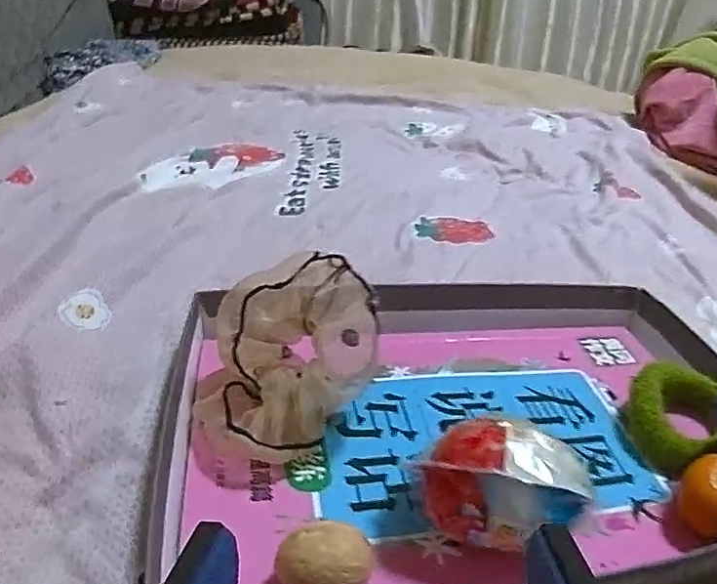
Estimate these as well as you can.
I'd like to know the distance between point (x=51, y=379) and point (x=11, y=35). (in centimetres) Reply in plain English. Roughly 108.7 cm in a straight line.
For this image, determine the depth of point (x=446, y=369). (in centimetres) Reply in plain English. About 34.2 cm from the camera.
Is point (x=671, y=2) located more distant from the camera compared to point (x=530, y=162)? yep
How far apart are point (x=446, y=369) and point (x=388, y=196) in real space, point to point (centimetres)? Reply in plain English. They're about 28.3 cm apart.
Depth ordering question: point (x=686, y=115) in front of point (x=388, y=196) relative to the camera? nope
Point (x=51, y=379): more than 60 cm from the lens or not? nope
Is point (x=11, y=35) at less than 300 cm from the camera? yep
